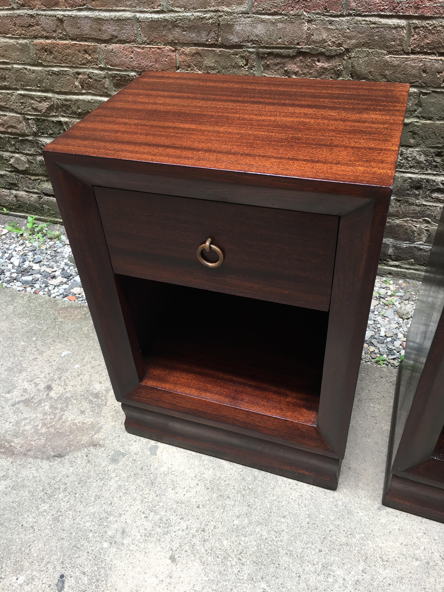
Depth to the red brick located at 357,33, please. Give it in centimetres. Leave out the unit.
143
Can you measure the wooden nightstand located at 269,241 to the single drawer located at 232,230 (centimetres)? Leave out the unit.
6
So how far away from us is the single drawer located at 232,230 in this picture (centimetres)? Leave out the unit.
103
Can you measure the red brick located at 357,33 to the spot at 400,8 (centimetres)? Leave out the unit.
9
